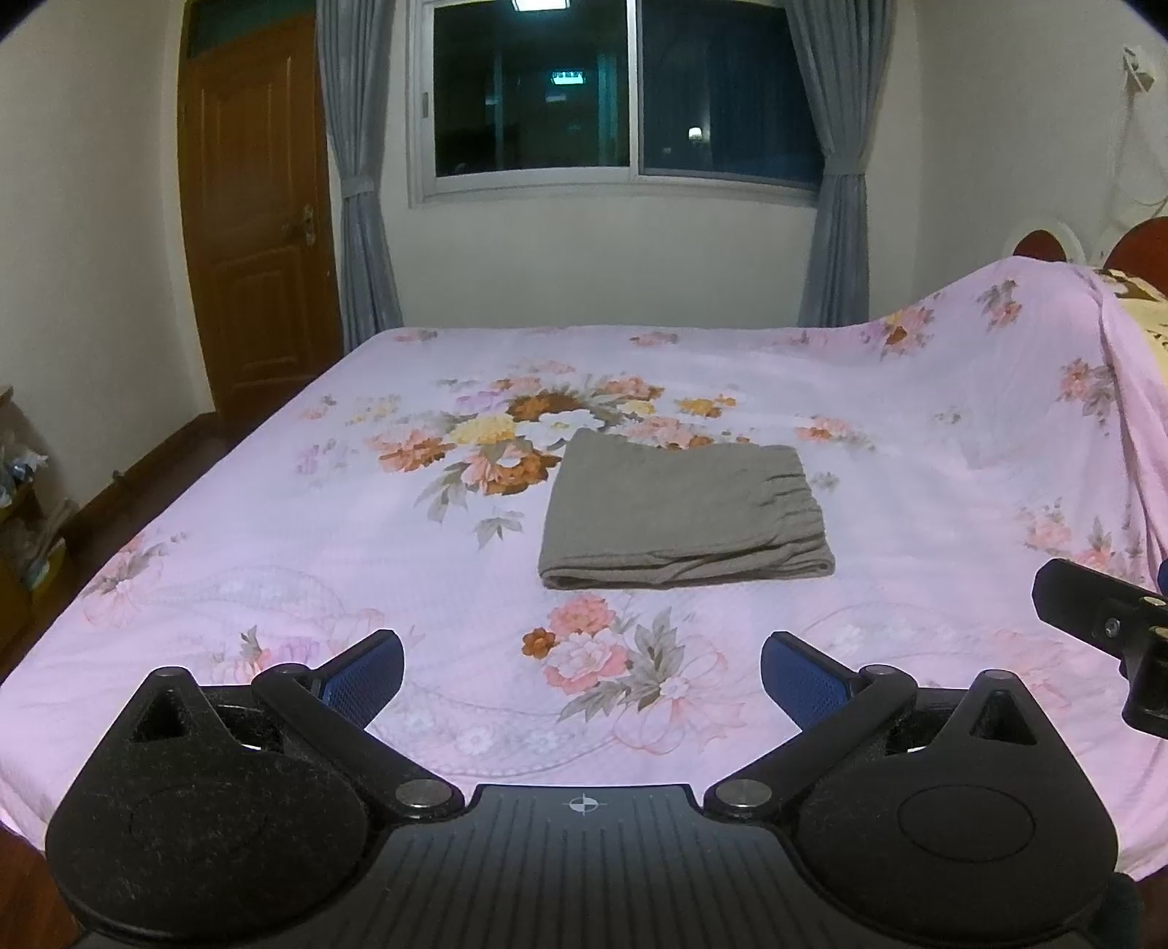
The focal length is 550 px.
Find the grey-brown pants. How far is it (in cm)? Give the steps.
Position in the image: (683, 523)
Edges: (548, 510), (821, 508)
Span in pixels = √((821 - 548)² + (510 - 508)²) = 273 px
Real span ≈ 28.7 cm
Depth = focal length × real span / span in pixels = 550 × 28.7 / 273 = 57.8 cm
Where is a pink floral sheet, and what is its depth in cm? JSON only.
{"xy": [293, 555], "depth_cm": 56.4}
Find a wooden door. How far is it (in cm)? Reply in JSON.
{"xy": [256, 220], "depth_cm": 184.6}
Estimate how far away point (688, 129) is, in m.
1.75
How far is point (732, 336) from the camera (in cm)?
133.5
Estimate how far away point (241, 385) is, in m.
2.25
